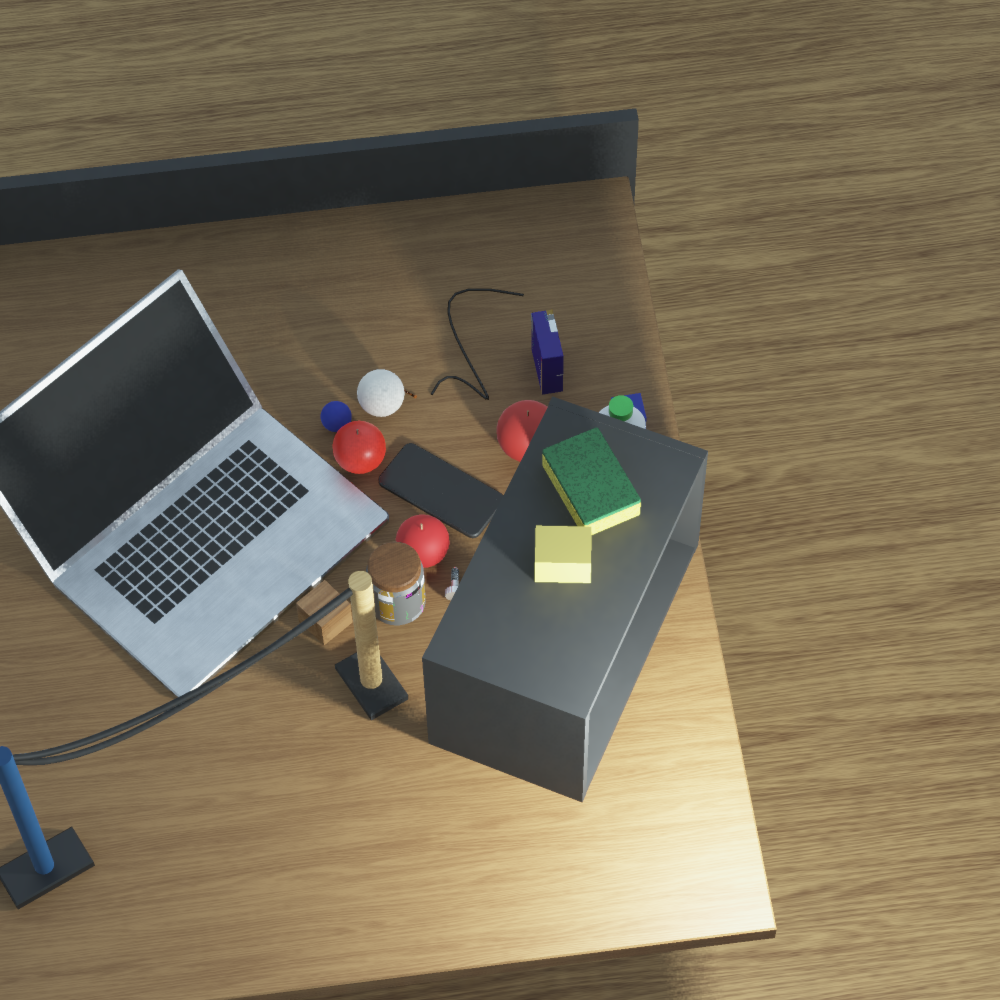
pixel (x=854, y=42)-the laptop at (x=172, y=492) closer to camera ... the laptop at (x=172, y=492)
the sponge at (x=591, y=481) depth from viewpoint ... 3.0 m
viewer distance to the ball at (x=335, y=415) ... 3.4 m
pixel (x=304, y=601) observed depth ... 3.2 m
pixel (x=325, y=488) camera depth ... 3.3 m
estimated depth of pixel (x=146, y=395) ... 3.3 m
